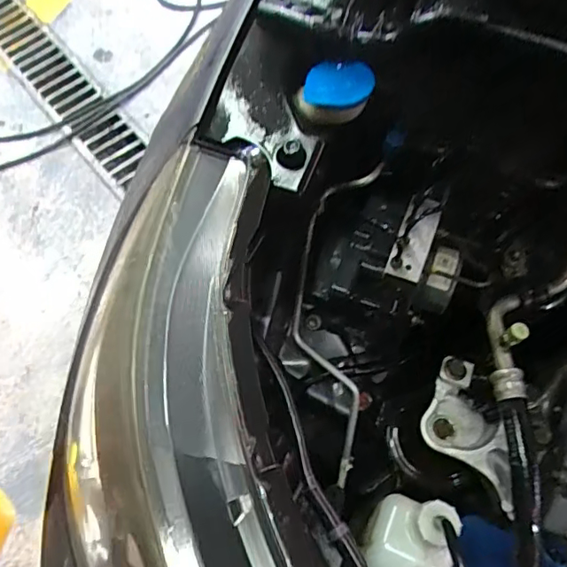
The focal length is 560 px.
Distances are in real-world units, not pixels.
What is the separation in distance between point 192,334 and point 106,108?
5.740 ft

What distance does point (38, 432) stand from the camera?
1397mm

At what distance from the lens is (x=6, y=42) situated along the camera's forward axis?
213.3 cm

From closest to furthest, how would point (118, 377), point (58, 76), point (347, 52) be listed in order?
point (118, 377) → point (347, 52) → point (58, 76)

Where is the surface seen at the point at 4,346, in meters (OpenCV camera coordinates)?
(-0.761, 0.173, 1.528)

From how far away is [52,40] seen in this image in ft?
6.602

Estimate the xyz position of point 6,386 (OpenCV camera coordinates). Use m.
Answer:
(-0.723, 0.269, 1.460)

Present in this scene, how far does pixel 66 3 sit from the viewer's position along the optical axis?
6.458 feet

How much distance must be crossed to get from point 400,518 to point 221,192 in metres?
0.358

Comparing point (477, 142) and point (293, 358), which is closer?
point (477, 142)

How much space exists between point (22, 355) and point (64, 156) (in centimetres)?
69.4

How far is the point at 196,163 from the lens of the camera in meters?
0.458

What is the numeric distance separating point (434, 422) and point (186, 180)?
360mm

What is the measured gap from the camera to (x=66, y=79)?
6.268 feet

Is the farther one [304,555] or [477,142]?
[477,142]

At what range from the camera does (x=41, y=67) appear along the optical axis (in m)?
1.961

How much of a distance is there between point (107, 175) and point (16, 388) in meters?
0.709

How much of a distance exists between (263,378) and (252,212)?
0.238 metres

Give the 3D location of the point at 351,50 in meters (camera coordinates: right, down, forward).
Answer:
(0.059, -0.202, 0.485)

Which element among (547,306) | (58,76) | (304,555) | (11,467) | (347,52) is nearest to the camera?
(304,555)

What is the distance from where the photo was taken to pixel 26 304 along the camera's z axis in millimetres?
1582

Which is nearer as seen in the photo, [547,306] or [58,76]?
[547,306]

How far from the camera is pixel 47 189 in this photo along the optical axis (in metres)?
1.748
